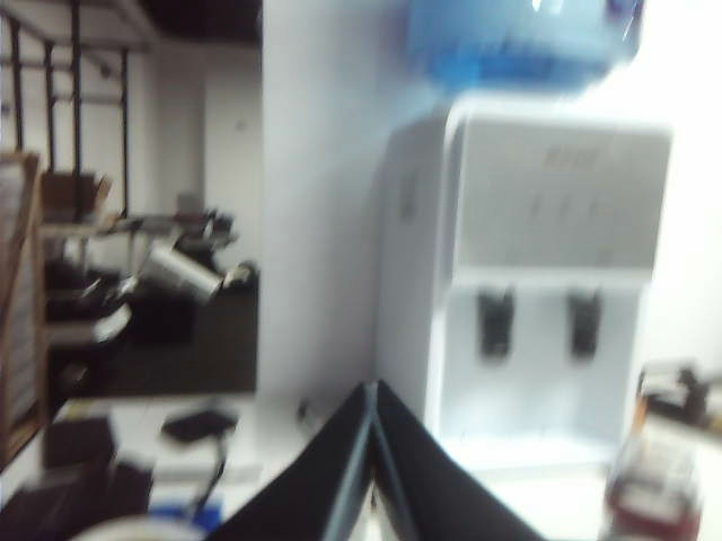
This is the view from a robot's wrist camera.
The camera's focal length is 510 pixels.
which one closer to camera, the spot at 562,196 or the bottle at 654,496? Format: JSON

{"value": "bottle at 654,496"}

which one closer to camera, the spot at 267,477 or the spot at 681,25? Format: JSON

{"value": "spot at 267,477"}

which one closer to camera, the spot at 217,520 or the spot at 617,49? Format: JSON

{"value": "spot at 217,520"}

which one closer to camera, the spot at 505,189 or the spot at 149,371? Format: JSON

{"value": "spot at 505,189"}

